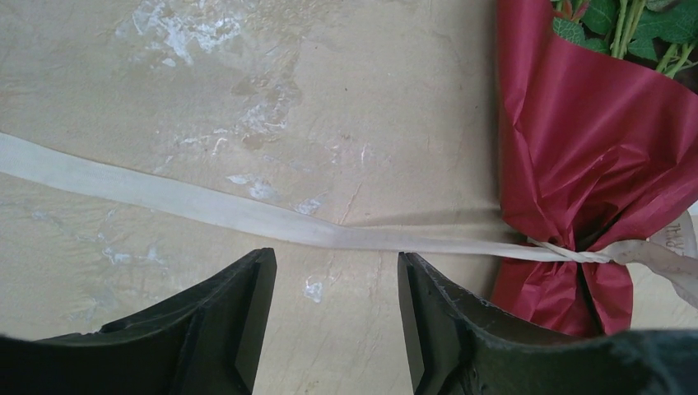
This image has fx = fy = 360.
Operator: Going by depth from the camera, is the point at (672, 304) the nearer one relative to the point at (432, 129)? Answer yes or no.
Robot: No
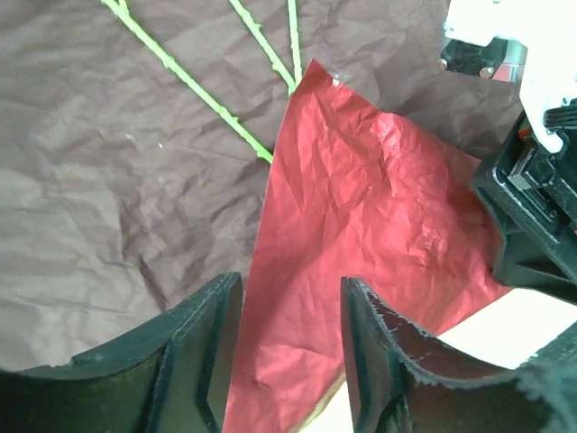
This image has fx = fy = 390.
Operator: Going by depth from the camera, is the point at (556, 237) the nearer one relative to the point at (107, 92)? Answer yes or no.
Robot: Yes
